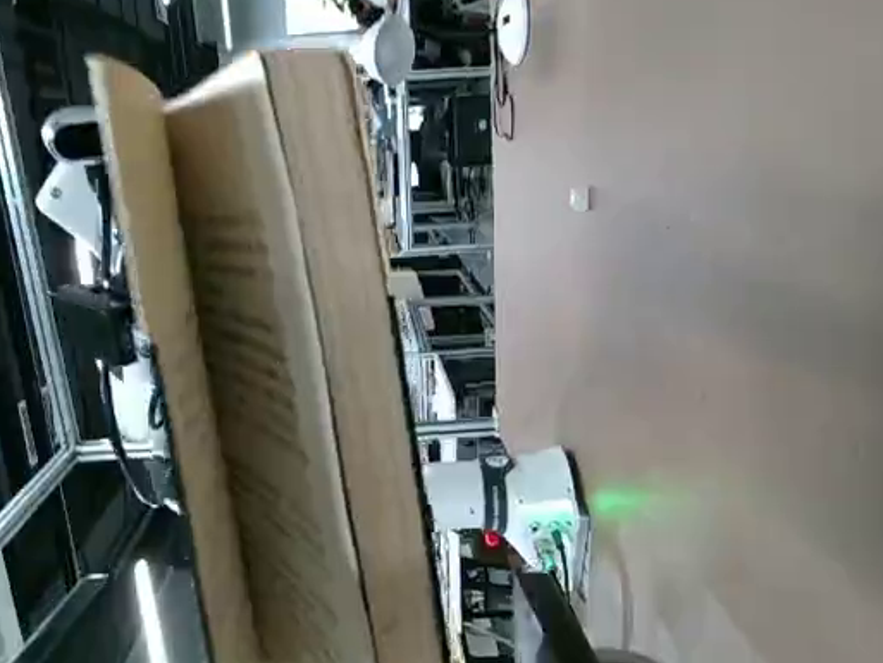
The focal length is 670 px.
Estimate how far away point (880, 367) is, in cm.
41.1
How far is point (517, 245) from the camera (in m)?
1.40
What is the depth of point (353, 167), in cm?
13.9
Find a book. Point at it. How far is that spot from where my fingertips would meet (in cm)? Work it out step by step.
Where the fingertips would meet: at (322, 575), depth ≈ 15.6 cm
Book: at (240, 176), depth ≈ 14.5 cm
Forward = object depth - fingertip depth = 14.5 - 15.6 = -1.1 cm
Right of the fingertips ≈ -1.7 cm
Down from the fingertips ≈ -9.1 cm
Distance = sqrt(forward^2 + right^2 + down^2) = sqrt((-1.1)^2 + (-1.7)^2 + (-9.1)^2) = 9.3 cm
